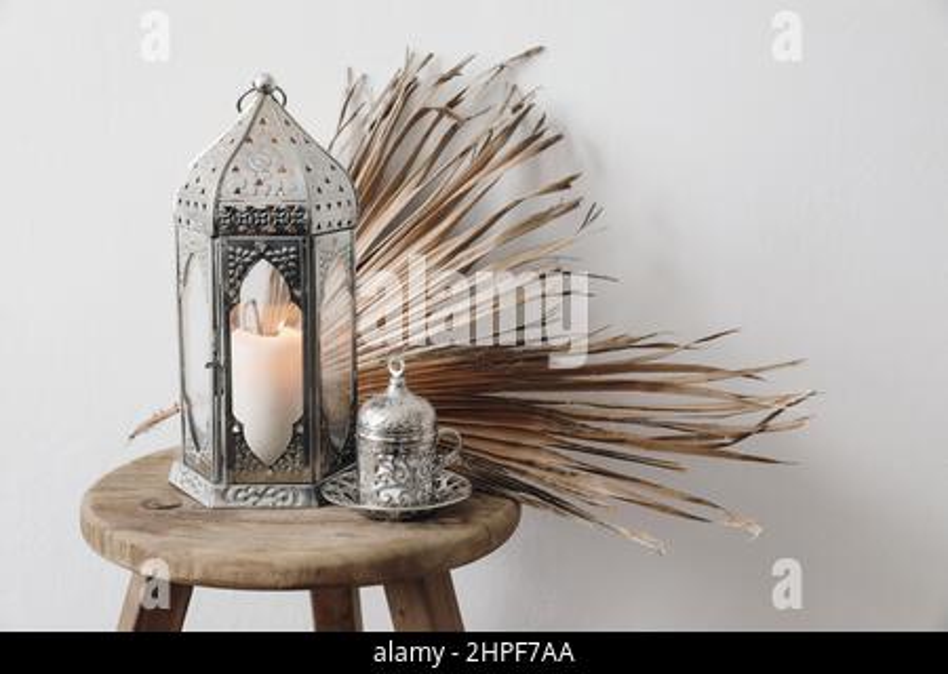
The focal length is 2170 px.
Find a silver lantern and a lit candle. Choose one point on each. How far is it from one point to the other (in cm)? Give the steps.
Silver lantern: at (264, 312), depth ≈ 165.1 cm
Lit candle: at (268, 388), depth ≈ 163.5 cm
Gap across the image ≈ 5.8 cm
Depth gap = 165.1 − 163.5 = 1.6 cm
Straight-line distance = √(gap across the image² + depth gap²) = √(5.8² + 1.6²) = 6.0 cm
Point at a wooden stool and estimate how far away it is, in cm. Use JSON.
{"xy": [285, 552], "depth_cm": 155.6}
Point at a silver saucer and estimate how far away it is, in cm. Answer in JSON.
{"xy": [384, 512], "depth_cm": 161.6}
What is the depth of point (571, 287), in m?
1.839
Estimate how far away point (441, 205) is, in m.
1.802
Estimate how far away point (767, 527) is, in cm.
188.5
